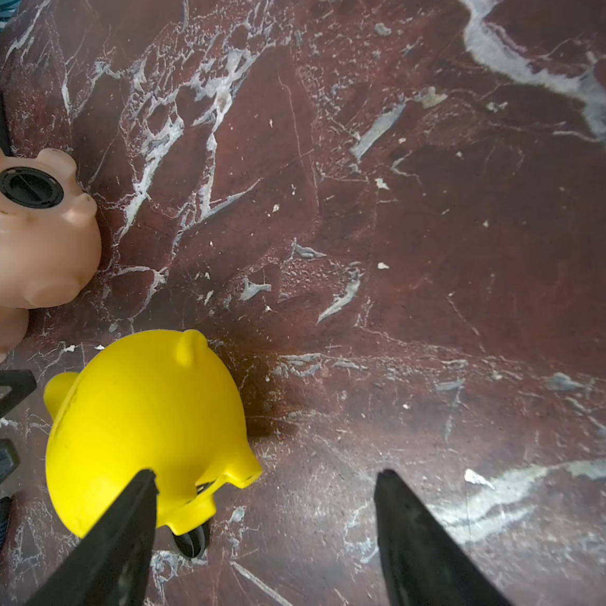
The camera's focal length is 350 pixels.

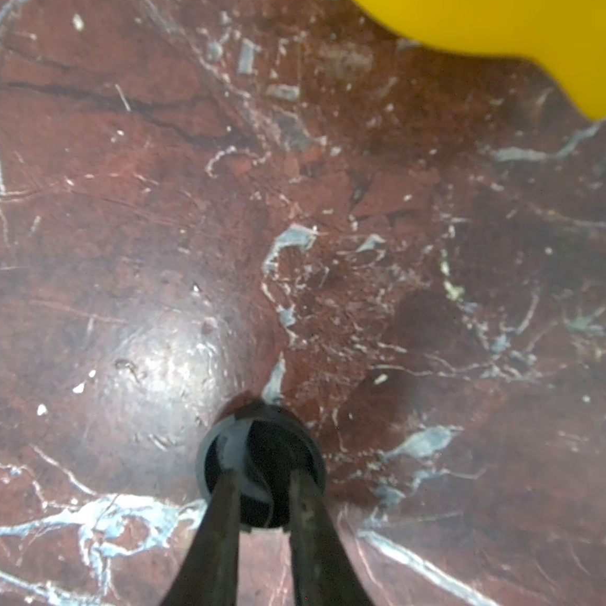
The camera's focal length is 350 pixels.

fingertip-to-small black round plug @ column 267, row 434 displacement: 1 millimetre to the right, 9 millimetres up, 9 millimetres forward.
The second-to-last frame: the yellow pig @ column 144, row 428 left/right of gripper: Left.
